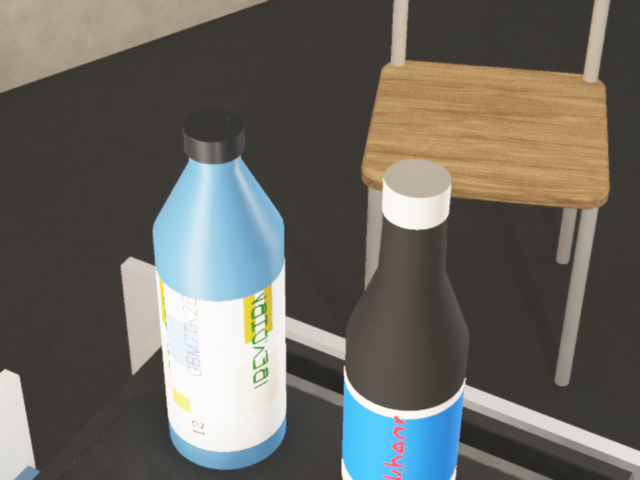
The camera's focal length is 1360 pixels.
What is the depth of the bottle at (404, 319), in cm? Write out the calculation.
True size: about 5.5 cm
Edge pixels: (350, 318), (465, 322)
Size in the image = sqrt((465 - 350)^2 + (322 - 318)^2) = 115 px
Depth = focal length * true size / size in the image = 1360 * 5.5 / 115 = 65.0 cm
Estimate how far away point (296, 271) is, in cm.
292.1
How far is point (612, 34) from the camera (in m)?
3.733
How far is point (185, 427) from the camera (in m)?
0.765
